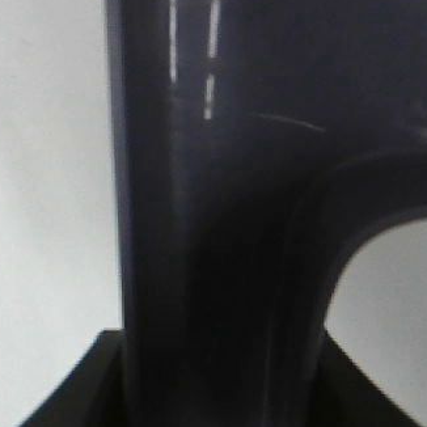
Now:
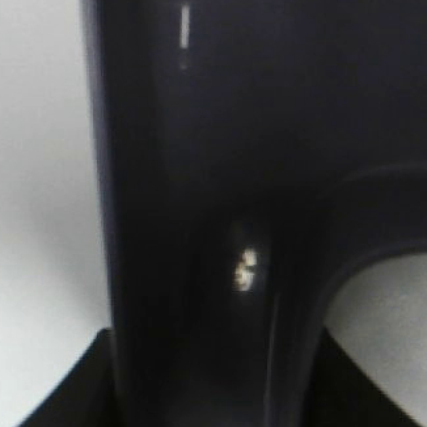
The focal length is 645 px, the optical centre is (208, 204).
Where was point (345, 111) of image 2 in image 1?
[414, 116]
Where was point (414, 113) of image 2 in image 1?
out of view
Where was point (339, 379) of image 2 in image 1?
on the gripper
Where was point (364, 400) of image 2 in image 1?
on the gripper
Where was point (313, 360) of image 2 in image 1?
on the gripper
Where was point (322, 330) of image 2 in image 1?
on the gripper
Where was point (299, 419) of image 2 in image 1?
on the gripper
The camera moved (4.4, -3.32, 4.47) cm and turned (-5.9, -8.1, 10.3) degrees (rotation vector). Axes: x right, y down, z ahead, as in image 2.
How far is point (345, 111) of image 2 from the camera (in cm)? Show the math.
Same point in image 1: (414, 116)
Lens distortion: small
Without the rotation = (414, 116) rotated by (5.9, 8.1, -10.3) degrees = (498, -7)
Disparity in x = 498 − 345 = 153 px
Pixels from centre = 498 − 208 = 290 px
Depth = (focal length × move right − pixels from centre × move ahead) / disparity = (645 × 4.4 − 290 × 4.47) / 153 = (2838 − 1296.3) / 153 = 1541.7 / 153 = 10.1 cm
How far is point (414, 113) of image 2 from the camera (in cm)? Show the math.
Same point in image 1: out of view, so can't triangulate
Depth by eye ≈ 10.1 cm
